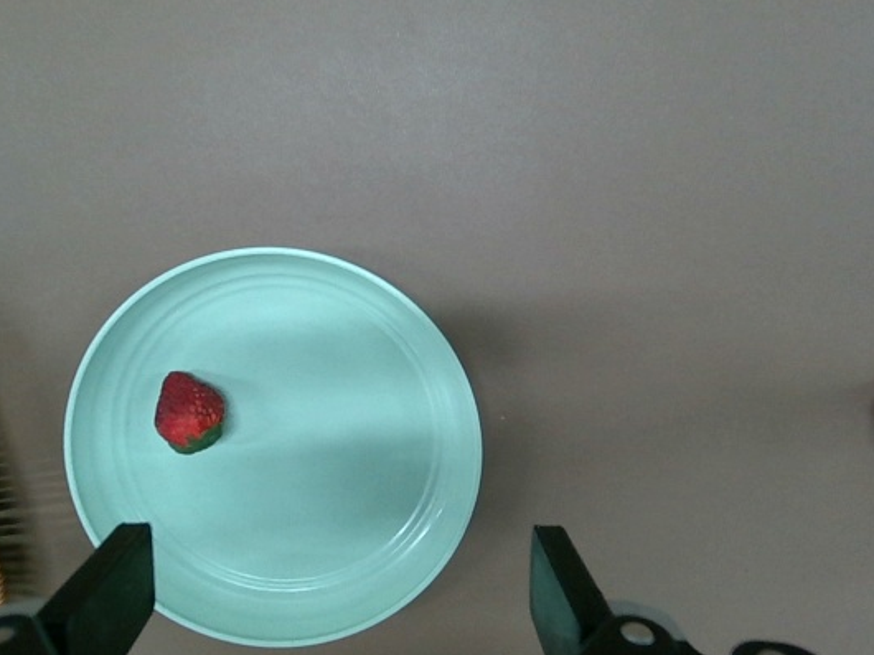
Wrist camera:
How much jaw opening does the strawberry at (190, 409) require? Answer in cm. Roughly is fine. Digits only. 3
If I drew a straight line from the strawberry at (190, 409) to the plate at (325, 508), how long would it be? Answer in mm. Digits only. 88
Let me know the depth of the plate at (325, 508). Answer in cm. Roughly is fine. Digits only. 33
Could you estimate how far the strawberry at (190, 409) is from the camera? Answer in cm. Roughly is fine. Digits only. 29
